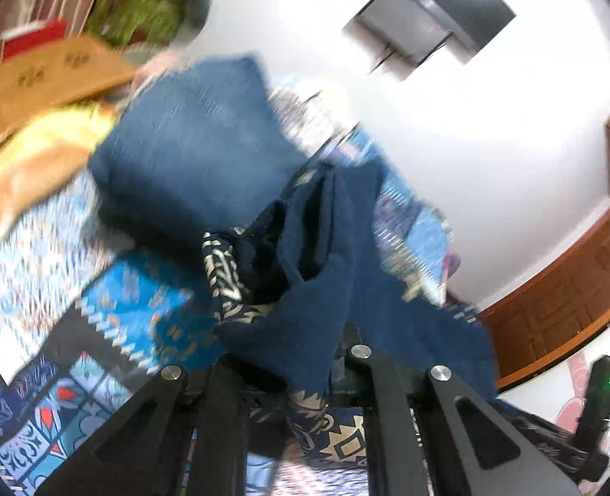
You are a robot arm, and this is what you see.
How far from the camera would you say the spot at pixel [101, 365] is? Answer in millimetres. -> Close to 151 millimetres.
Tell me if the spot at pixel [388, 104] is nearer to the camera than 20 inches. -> No
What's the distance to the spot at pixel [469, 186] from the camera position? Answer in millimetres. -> Maybe 1328 millimetres.
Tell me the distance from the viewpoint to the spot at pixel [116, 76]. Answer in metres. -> It's 0.362 metres away.
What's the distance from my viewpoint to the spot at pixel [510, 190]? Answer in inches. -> Roughly 49.5 inches.
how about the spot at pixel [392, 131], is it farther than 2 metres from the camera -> No
